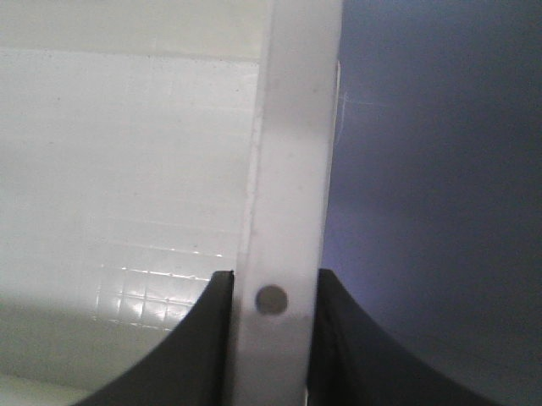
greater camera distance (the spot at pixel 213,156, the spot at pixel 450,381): The spot at pixel 213,156.
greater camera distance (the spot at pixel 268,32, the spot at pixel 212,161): The spot at pixel 212,161.
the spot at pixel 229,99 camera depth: 32.0 centimeters.
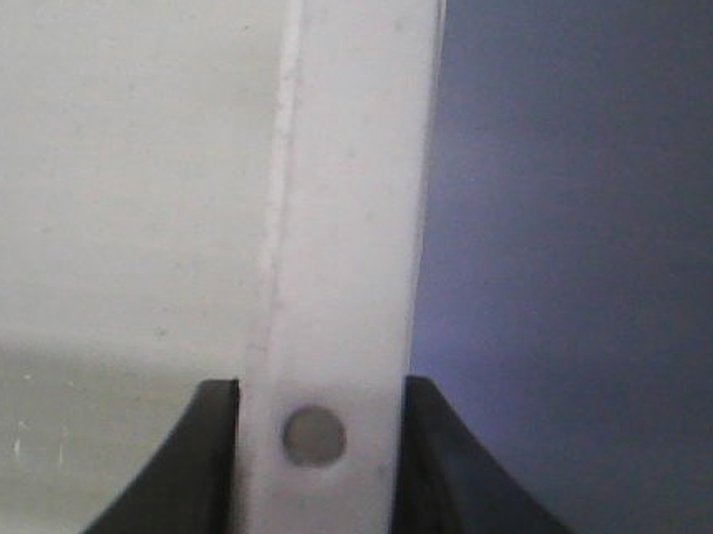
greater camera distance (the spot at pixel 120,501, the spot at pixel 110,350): The spot at pixel 110,350.
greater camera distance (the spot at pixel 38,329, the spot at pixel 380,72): The spot at pixel 38,329.
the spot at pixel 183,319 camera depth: 31.8 centimeters.
